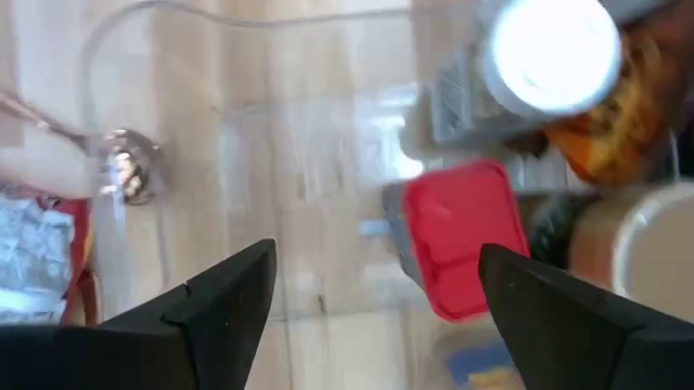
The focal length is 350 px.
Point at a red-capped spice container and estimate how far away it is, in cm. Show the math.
Location: (459, 200)
Opposite edges: (442, 170), (480, 313)
Size in pixels = √((480 − 442)² + (313 − 170)²) = 148 px
Physical size ≈ 6.3 cm
Depth = focal length × physical size / size in pixels = 350 × 6.3 / 148 = 14.9 cm
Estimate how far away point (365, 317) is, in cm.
23.6
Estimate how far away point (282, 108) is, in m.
0.235
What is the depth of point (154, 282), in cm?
23.5
